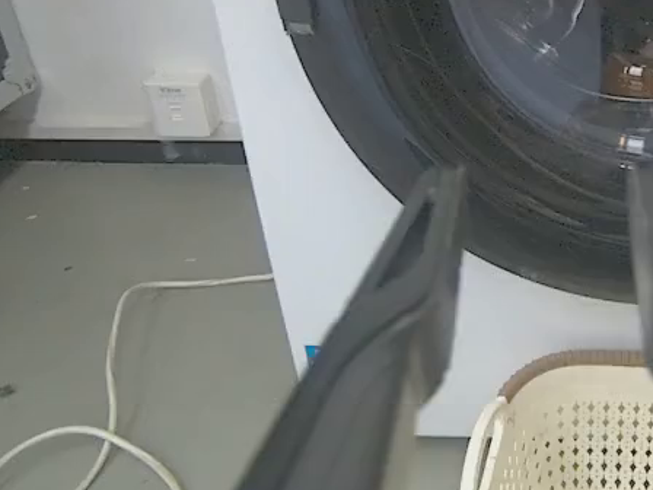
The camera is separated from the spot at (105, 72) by 125 centimeters.
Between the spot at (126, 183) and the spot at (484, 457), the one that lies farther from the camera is the spot at (126, 183).
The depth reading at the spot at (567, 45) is 47 centimeters.
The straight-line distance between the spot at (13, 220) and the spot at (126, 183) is 16 centimeters.
